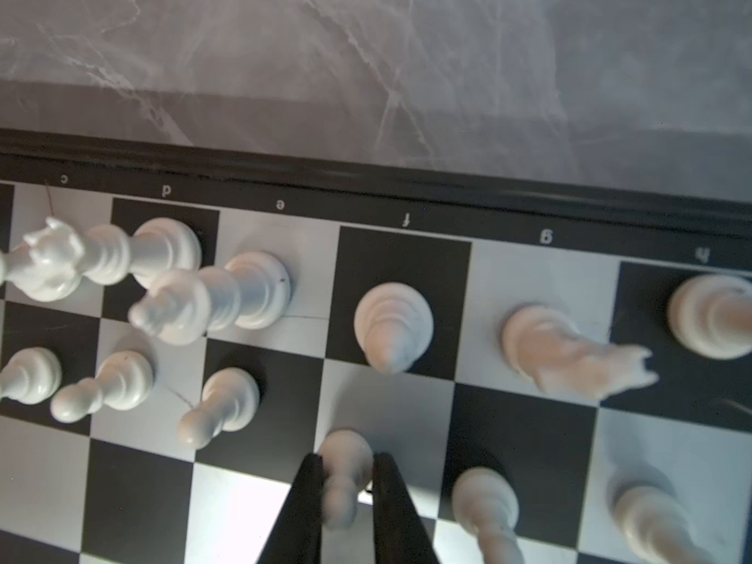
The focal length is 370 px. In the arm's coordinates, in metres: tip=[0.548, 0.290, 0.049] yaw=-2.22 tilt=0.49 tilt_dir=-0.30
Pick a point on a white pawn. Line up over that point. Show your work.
White pawn: at (344, 456)
Going straight down, the gripper lands at: (343, 472)
Error right in the picture ≈ 0.001 m
Error up in the picture ≈ 0.004 m
Picture right, in the arm's axes = (cos(yaw), sin(yaw)) = (cos(-2.22), sin(-2.22)) = (-0.605, -0.797)
Picture up, in the arm's axes = (-sin(yaw), cos(yaw)) = (0.797, -0.605)
Move = error right × picture right + error up × picture up = 0.001 × (-0.605, -0.797) + 0.004 × (0.797, -0.605) = (0.003, -0.003) m
Target = tip + move = (0.548, 0.290) + (0.003, -0.003) = (0.551, 0.287) m
Length of the move = √(0.003² + (-0.003)²) = 0.004 m
Lined up before moving (within 0.02 m)? 0.004 < 0.02, so yes
